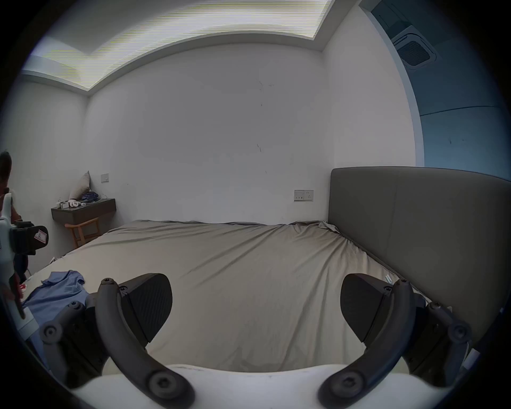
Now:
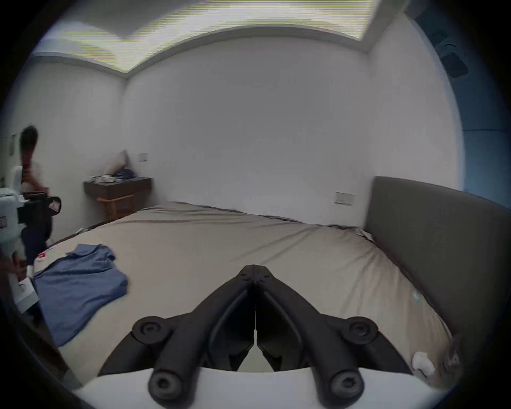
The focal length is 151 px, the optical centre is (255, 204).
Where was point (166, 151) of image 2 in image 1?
[125, 169]
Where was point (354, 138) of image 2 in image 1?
[306, 135]
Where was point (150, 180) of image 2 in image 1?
[114, 200]
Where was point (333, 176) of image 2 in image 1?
[288, 175]
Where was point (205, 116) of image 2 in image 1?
[160, 131]
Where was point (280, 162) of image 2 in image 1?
[234, 168]
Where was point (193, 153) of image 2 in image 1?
[151, 169]
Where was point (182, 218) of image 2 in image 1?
[145, 235]
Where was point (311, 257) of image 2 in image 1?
[272, 256]
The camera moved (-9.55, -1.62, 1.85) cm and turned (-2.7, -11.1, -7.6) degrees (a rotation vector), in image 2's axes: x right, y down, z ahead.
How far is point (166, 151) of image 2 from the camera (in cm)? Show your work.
In image 1: (125, 169)
Lens distortion: too large to triangulate
Depth by eye ≈ 137.5 cm
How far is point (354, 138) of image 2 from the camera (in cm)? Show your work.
In image 1: (306, 135)
Lens distortion: too large to triangulate
Depth by eye ≈ 101.6 cm
